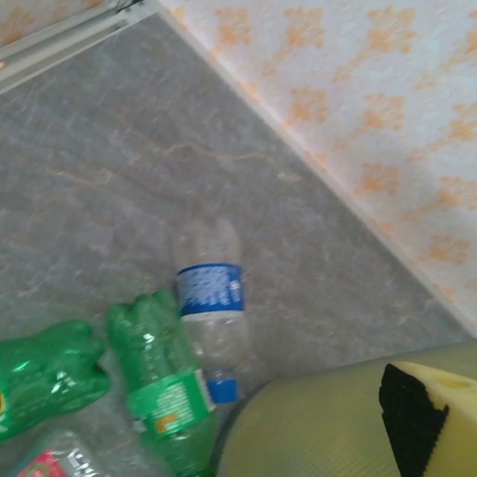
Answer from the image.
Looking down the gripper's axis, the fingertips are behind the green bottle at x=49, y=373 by 12cm.
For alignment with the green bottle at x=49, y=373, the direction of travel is left.
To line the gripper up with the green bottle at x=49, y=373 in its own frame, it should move 9cm to the left and 12cm down.
